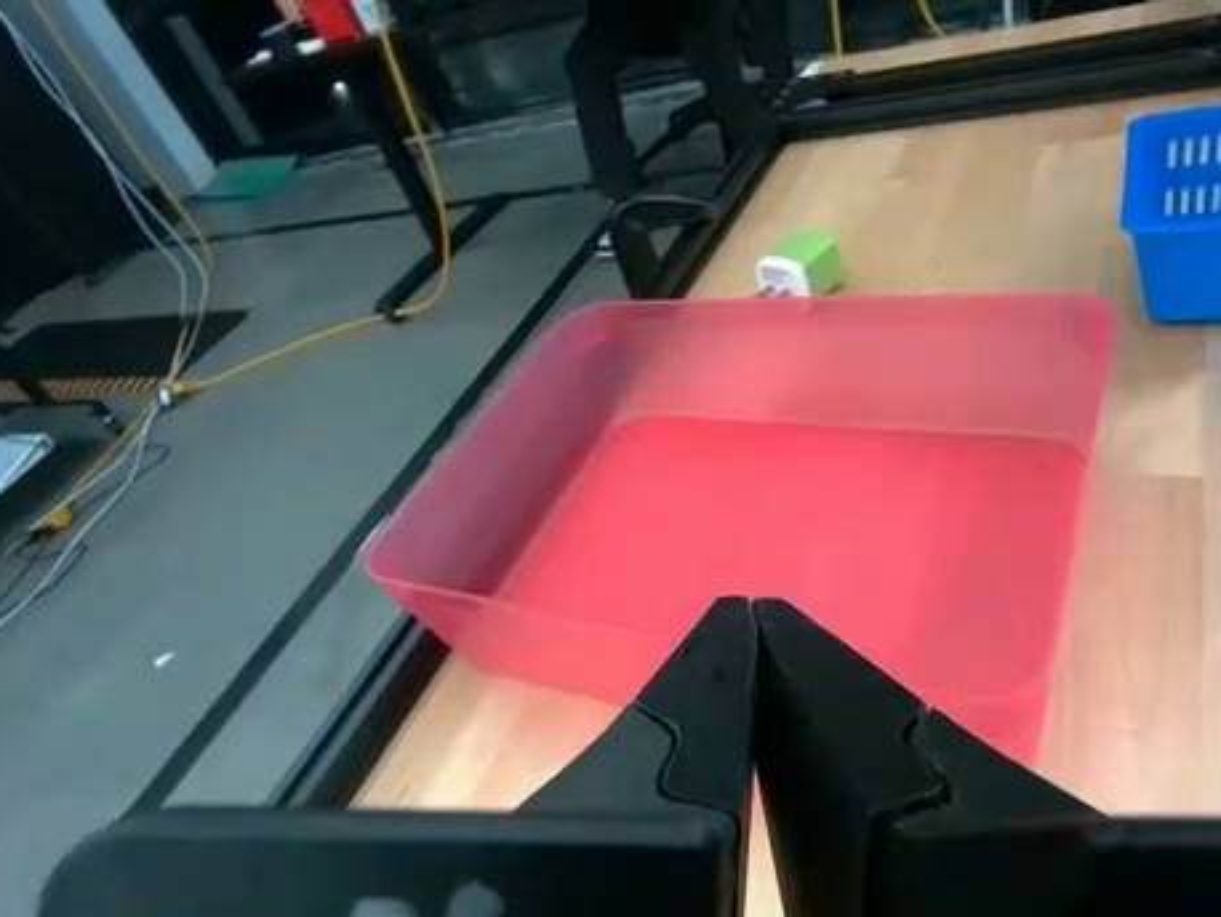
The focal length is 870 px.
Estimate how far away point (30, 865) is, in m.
1.46
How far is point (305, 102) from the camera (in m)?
3.82
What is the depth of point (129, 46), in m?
3.67
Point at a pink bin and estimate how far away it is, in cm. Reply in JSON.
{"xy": [809, 451], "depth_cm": 40.6}
